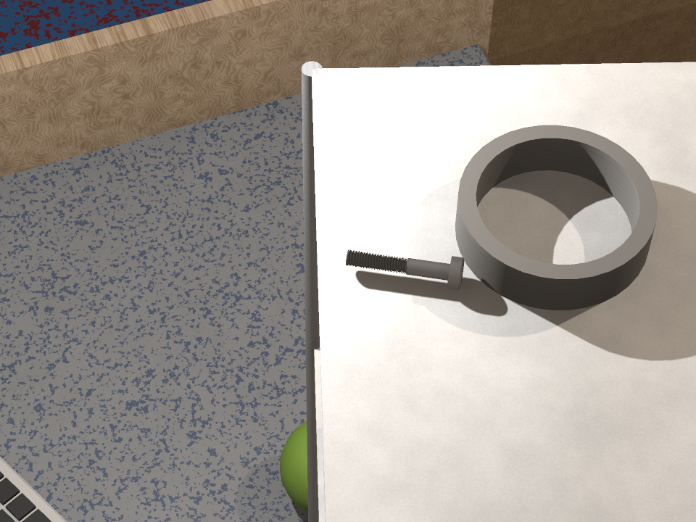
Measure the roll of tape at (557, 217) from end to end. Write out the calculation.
Real size ≈ 9.1 cm
Edges: (456, 205), (653, 230)
Size in the image = √((653 - 456)² + (230 - 205)²) = 199 px
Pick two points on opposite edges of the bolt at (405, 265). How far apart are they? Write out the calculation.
Real size ≈ 5.4 cm
Edges: (347, 257), (461, 274)
Size in the image = √((461 - 347)² + (274 - 257)²) = 115 px
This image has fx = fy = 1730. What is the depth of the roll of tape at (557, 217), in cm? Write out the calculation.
Depth = focal length · real size / size in the image = 1730 · 9.1 / 199 = 79.1 cm
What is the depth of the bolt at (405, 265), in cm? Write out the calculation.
Depth = focal length · real size / size in the image = 1730 · 5.4 / 115 = 81.2 cm
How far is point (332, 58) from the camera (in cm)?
154.9
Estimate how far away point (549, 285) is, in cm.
78.1
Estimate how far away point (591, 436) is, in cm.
75.5
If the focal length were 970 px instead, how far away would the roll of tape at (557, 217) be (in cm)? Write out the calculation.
Depth = focal length · real size / size in the image = 970 · 9.1 / 199 = 44.4 cm
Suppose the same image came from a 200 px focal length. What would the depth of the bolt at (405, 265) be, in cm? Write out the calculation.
Depth = focal length · real size / size in the image = 200 · 5.4 / 115 = 9.4 cm
